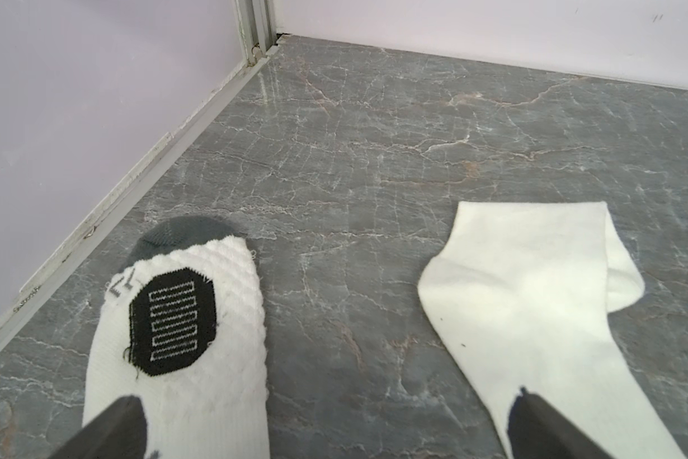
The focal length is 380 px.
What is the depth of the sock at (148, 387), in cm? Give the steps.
Actual size ≈ 8.6 cm
Edge pixels: (86, 393), (265, 377)
Size in pixels = √((265 − 86)² + (393 − 377)²) = 180 px
Depth = focal length × actual size ÷ size in pixels = 380 × 8.6 ÷ 180 = 18.2 cm
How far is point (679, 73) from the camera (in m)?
0.35
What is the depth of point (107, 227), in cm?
26.4
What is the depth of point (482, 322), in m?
0.20
